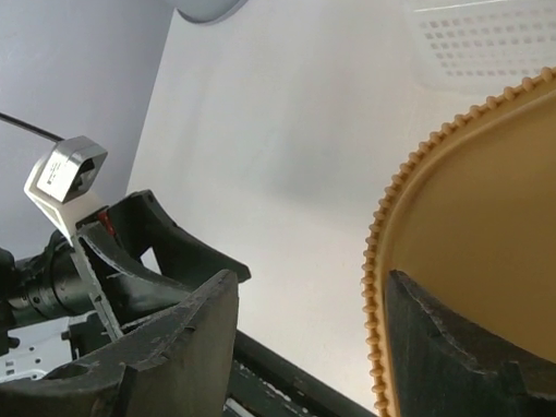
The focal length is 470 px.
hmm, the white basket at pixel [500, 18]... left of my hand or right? right
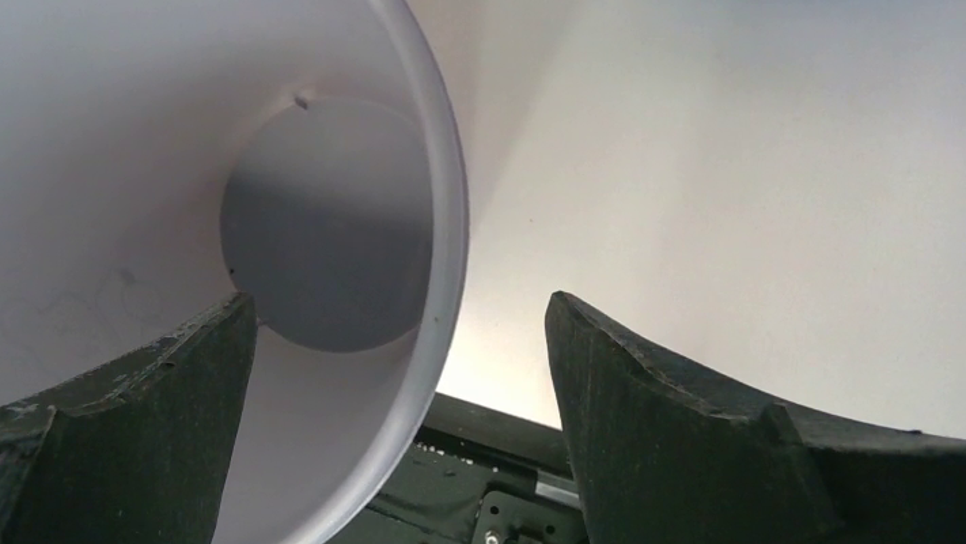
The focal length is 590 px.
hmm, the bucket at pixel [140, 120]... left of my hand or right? left
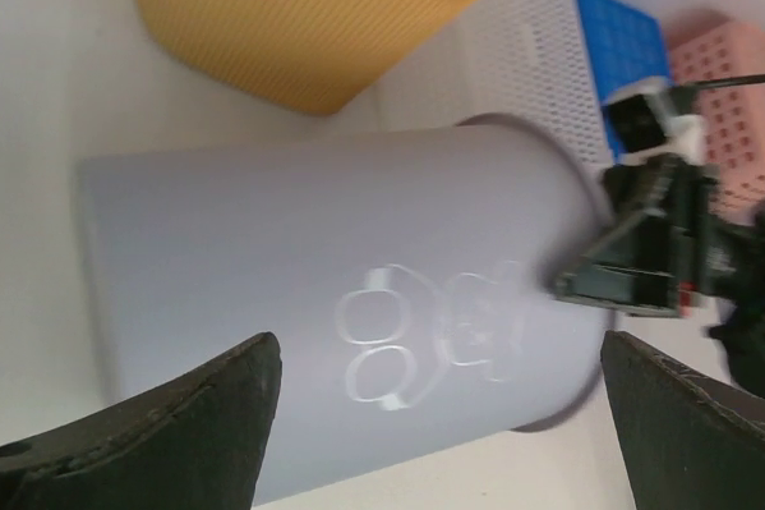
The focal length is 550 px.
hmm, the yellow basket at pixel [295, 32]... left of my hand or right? left
